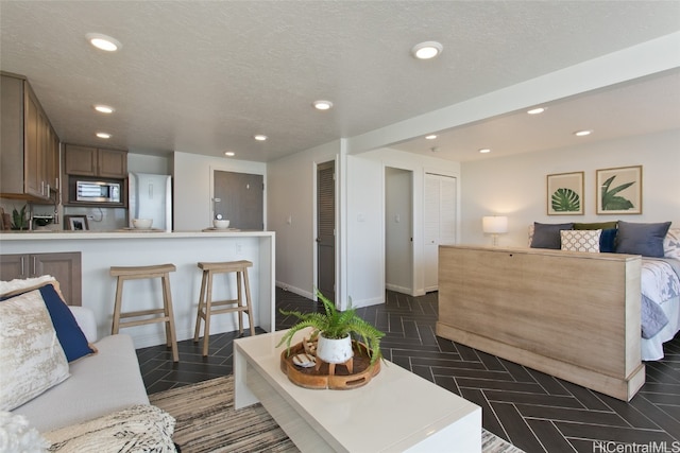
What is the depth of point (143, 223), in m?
2.789
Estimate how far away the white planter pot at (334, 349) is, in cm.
137.8
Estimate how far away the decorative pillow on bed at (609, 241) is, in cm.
379.3
